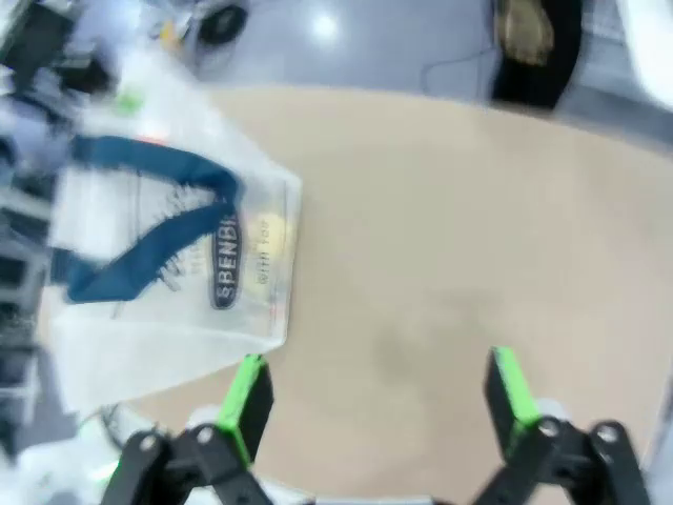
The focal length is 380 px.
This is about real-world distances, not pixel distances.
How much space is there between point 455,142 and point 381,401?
1.163 ft

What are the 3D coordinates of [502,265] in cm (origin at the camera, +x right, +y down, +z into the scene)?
(19.8, 0.6, 44.4)

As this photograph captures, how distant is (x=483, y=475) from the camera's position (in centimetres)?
39.0

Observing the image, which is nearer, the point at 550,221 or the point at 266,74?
the point at 550,221

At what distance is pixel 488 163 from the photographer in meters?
0.48

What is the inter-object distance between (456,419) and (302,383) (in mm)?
200

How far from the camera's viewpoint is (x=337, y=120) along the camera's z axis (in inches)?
21.21

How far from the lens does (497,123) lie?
482 millimetres

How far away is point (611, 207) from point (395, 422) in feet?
1.30

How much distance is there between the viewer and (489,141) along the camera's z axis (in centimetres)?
48.1

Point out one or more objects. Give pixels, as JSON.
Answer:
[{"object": "bag", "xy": [178, 253]}]

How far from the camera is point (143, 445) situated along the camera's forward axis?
8.6 cm

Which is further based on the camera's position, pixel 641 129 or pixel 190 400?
pixel 641 129

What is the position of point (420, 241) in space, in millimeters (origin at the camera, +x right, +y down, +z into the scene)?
(99, -24, 478)

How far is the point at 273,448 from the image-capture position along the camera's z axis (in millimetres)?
462

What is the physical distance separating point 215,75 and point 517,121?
1902mm

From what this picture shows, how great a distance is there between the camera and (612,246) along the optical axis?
0.41m

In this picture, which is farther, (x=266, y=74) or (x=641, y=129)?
(x=266, y=74)
